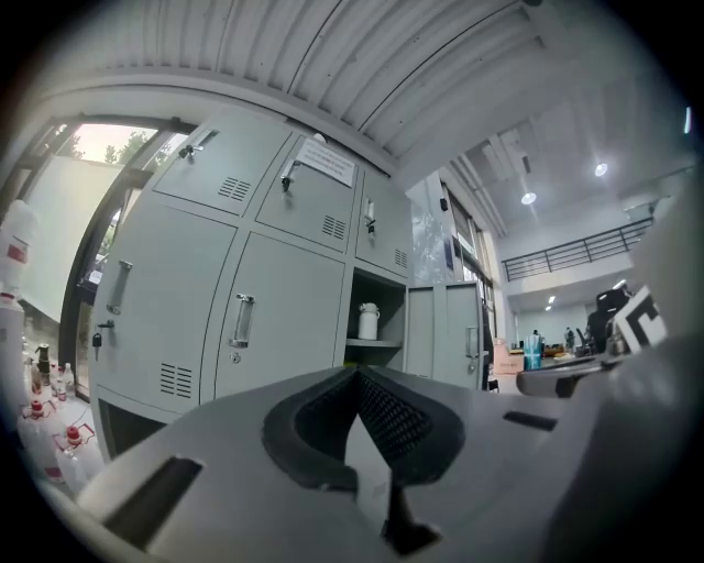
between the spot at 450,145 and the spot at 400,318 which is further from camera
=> the spot at 450,145
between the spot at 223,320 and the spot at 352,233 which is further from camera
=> the spot at 352,233
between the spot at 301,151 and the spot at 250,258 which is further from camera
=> the spot at 301,151
